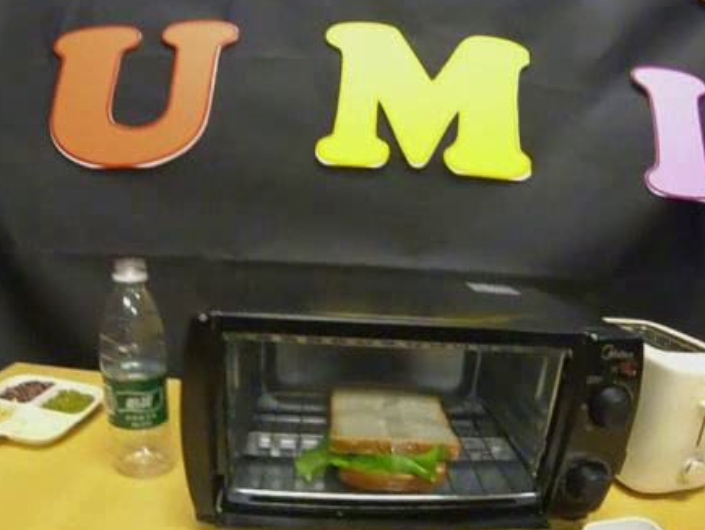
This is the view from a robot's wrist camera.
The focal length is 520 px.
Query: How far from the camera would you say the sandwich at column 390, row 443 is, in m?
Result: about 0.384 m
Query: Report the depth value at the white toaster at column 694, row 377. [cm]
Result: about 38.9 cm
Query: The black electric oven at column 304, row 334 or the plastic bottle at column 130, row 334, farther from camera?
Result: the plastic bottle
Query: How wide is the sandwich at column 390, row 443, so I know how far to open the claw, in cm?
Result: about 10.0 cm
